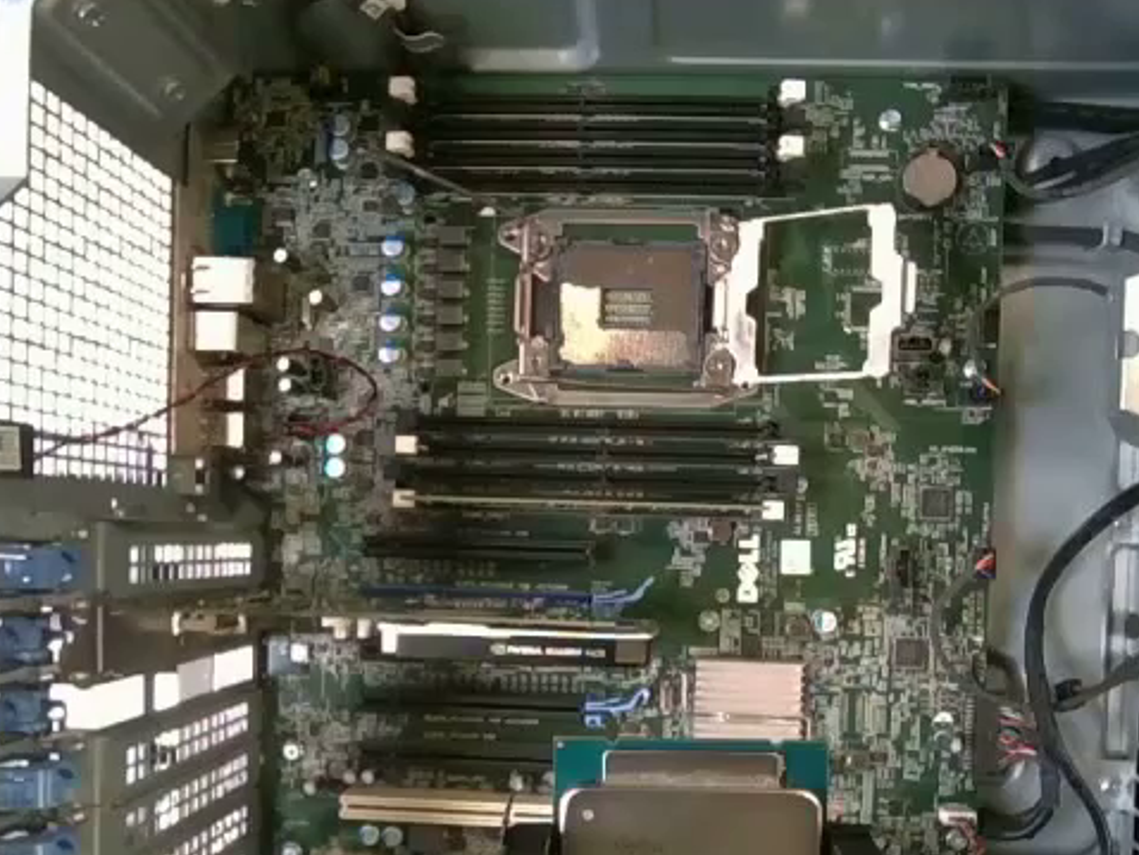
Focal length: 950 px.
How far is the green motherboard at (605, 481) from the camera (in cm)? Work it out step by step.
Actual span ≈ 28.6 cm
Endpoints: (265, 481), (990, 481)
Span in pixels = 990 - 265 = 725 px
Distance = focal length · actual span / span in pixels = 950 · 28.6 / 725 = 37.5 cm
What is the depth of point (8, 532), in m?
0.25
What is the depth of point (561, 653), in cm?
30.2
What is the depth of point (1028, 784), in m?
0.37
